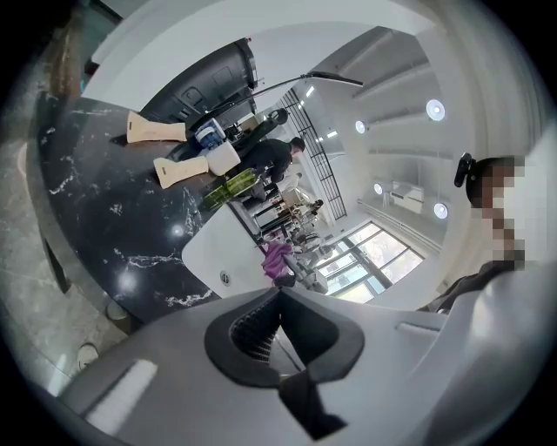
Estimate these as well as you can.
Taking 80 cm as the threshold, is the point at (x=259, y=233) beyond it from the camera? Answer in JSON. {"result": false}
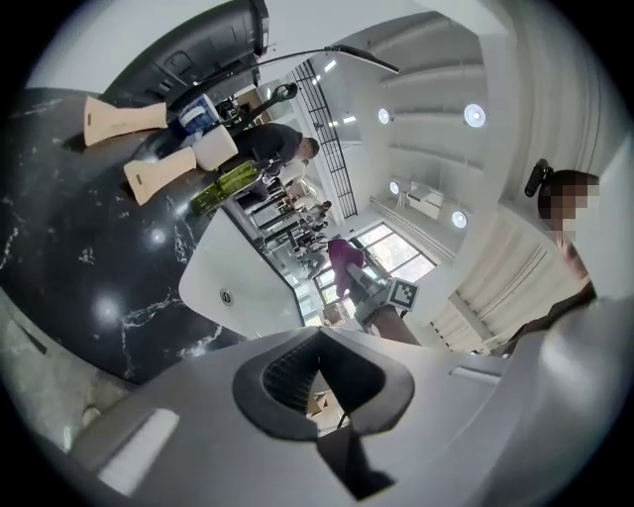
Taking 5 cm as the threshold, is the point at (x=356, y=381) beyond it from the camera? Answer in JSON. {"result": true}
